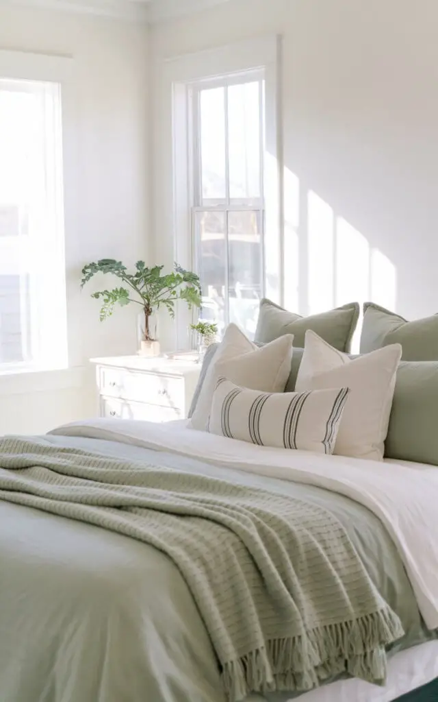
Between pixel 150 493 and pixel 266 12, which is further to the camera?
pixel 266 12

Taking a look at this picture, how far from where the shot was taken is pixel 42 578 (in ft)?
7.41

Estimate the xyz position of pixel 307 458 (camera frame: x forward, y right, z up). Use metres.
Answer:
(3.03, 0.28, -0.34)

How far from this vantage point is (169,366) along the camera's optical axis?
194 inches

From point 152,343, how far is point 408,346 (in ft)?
7.11

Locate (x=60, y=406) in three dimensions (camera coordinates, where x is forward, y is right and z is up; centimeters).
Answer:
(548, -90, -32)

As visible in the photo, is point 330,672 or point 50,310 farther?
point 50,310

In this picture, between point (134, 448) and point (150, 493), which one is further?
point (134, 448)

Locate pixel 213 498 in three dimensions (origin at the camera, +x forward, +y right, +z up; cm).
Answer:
(261, -1, -39)

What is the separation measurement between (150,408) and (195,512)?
8.40 ft

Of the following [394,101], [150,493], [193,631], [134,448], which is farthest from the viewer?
[394,101]

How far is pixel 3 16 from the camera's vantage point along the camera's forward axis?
506 centimetres

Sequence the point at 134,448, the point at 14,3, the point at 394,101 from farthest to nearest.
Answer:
the point at 14,3
the point at 394,101
the point at 134,448

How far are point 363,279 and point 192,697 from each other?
8.95 ft

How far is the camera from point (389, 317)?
11.8ft

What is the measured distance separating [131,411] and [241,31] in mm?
2058

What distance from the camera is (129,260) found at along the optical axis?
570 cm

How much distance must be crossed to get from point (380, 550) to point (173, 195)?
3.37 meters

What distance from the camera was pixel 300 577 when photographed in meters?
2.43

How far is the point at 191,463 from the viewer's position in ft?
10.2

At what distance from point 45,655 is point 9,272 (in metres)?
3.42

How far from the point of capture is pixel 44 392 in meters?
5.39

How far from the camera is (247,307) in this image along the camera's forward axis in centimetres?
529
